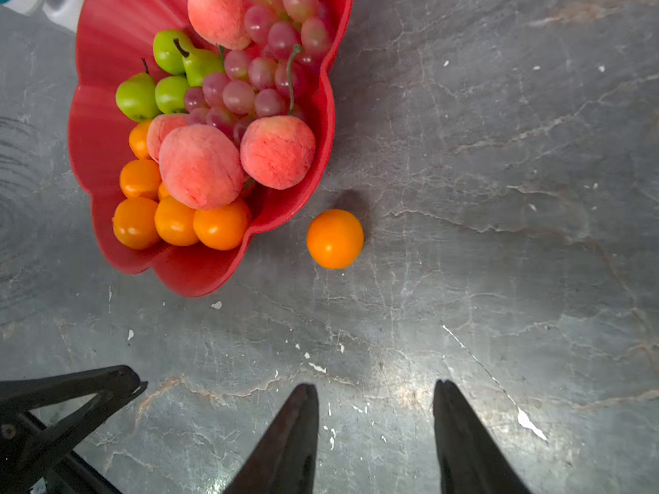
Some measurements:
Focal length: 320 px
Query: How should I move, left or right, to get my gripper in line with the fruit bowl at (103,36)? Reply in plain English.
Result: That's left.
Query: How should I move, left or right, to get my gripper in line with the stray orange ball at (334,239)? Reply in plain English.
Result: That's left.
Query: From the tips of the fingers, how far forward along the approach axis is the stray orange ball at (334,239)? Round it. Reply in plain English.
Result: 0.09 m.
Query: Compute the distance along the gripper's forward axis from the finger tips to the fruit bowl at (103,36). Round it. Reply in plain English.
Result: Estimated 0.22 m.
